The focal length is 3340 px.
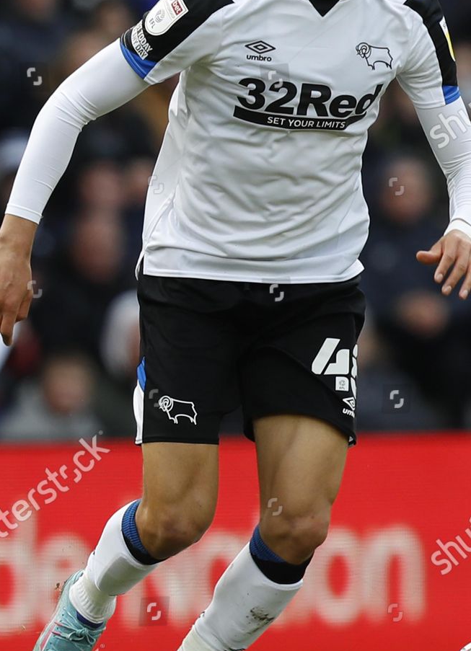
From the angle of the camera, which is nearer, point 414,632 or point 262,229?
point 262,229

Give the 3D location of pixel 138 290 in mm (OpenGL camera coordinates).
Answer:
(-308, 109, -10558)

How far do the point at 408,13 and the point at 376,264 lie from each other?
1010 centimetres

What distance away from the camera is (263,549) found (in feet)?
33.7

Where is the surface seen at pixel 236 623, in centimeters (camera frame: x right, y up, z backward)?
(0, -92, -1034)

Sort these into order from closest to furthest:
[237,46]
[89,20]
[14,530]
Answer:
[237,46] < [14,530] < [89,20]

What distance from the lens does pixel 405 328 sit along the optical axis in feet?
66.0

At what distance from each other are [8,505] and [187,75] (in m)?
7.53

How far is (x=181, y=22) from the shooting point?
9744 millimetres

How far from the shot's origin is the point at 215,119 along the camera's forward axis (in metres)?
10.2

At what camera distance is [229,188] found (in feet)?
33.5

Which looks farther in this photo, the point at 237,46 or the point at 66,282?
the point at 66,282

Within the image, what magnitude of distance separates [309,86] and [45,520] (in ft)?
25.3

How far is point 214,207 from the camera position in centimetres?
1024

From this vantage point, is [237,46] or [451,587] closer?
[237,46]

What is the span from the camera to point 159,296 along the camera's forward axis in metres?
10.3

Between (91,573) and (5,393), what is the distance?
916cm

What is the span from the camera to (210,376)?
33.1ft

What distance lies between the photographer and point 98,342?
19559mm

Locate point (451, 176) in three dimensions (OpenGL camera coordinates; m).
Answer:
(0.70, 0.48, -10.71)

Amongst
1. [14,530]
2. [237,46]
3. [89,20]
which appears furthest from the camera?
[89,20]

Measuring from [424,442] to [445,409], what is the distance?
201 centimetres

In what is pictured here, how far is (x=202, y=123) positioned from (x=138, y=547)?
1.32 meters
